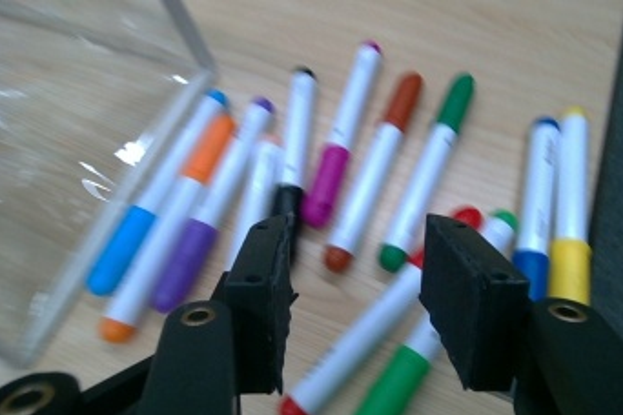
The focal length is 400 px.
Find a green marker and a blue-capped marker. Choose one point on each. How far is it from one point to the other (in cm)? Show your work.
Green marker: pixel (430, 168), depth ~ 21.6 cm
Blue-capped marker: pixel (113, 259), depth ~ 19.5 cm
Offset across the image ~ 16.9 cm
Depth offset = 21.6 - 19.5 = 2.1 cm
Distance = sqrt(offset across the image**2 + depth offset**2) = sqrt(16.9**2 + 2.1**2) = 17.0 cm
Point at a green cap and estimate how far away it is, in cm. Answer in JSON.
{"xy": [454, 108], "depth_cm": 23.1}
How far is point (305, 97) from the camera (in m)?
0.238
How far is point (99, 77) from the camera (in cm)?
26.7
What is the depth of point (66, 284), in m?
0.202
